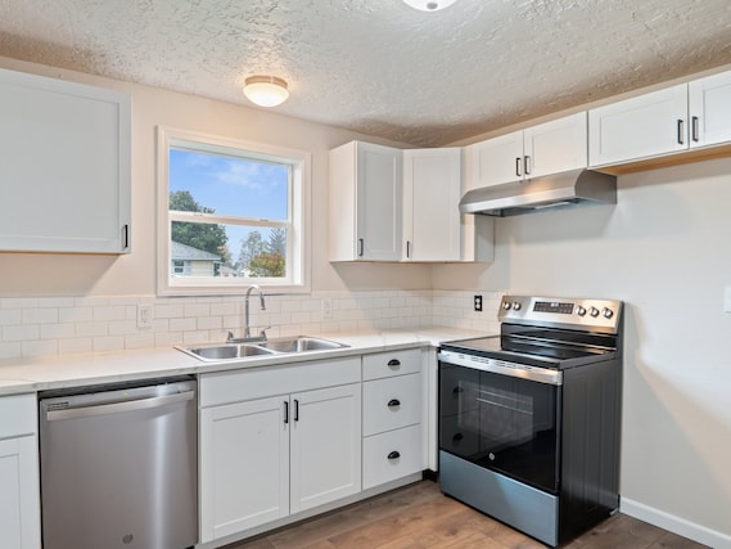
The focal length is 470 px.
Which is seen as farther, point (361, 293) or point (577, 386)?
point (361, 293)

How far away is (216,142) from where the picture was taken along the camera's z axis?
9.09ft

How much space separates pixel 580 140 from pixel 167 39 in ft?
6.93

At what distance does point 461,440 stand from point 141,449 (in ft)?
5.64

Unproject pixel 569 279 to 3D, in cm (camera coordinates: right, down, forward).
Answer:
(125, 3, 292)

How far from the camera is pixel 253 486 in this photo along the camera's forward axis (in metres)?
2.26

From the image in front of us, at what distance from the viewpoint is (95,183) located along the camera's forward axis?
2110mm

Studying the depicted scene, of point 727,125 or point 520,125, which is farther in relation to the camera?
point 520,125

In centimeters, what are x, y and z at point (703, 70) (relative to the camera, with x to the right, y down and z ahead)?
(167, -101, 238)

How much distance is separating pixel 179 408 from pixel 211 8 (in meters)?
1.64

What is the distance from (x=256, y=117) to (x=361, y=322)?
157 centimetres

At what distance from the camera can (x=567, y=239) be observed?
2930mm

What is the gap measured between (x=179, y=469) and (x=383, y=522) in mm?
1125

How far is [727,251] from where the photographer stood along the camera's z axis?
7.49 feet

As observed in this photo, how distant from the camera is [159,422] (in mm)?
1992

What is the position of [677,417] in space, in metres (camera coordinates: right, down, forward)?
(1.58, 0.72, 2.44)

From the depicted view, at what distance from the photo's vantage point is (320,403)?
2.48 metres

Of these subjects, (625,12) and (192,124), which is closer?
(625,12)

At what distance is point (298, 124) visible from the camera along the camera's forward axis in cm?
312

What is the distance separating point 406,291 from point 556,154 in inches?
60.3

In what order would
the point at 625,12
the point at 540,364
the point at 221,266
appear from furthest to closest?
the point at 221,266 → the point at 540,364 → the point at 625,12

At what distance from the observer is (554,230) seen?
9.84 feet

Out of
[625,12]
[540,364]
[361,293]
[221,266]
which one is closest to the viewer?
[625,12]
